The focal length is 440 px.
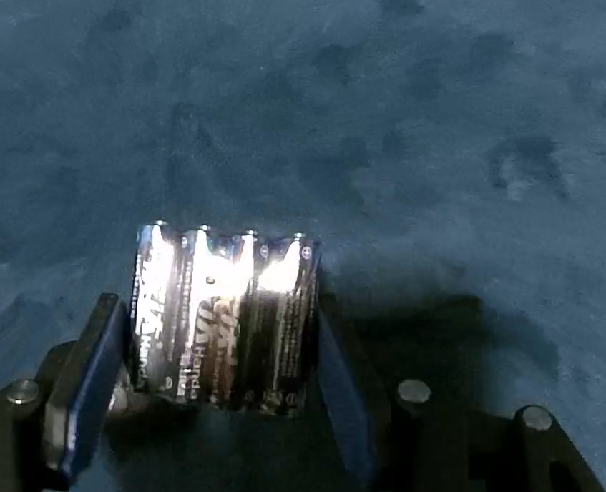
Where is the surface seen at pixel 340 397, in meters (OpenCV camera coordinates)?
(0.009, 0.033, 0.093)

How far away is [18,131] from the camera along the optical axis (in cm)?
19.6

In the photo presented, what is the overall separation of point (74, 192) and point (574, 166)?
0.727 ft

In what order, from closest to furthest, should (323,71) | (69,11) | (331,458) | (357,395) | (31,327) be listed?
(357,395), (331,458), (31,327), (323,71), (69,11)

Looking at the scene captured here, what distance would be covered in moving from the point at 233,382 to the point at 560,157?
15.4 centimetres

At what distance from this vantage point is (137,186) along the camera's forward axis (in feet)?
0.58

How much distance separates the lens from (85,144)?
0.615 ft

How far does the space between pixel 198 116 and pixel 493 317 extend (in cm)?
14.7

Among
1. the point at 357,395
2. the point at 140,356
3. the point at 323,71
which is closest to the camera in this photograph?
the point at 357,395

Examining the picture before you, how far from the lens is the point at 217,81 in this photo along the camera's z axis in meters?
0.19

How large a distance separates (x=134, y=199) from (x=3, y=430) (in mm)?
130

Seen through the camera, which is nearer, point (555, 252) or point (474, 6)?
point (555, 252)

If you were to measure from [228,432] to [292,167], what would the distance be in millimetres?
102

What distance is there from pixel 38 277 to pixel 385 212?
148 millimetres

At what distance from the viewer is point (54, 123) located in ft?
0.64

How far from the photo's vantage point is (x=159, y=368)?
0.353 feet

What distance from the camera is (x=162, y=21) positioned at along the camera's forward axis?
0.21 meters

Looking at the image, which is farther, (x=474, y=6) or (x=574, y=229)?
(x=474, y=6)

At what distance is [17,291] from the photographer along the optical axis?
0.545 feet

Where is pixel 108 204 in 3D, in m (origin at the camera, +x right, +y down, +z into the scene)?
(-0.083, -0.017, 0.176)

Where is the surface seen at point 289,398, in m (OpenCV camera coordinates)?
(-0.002, 0.040, 0.112)

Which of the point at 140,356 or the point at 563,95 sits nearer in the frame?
the point at 140,356

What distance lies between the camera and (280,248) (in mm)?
115
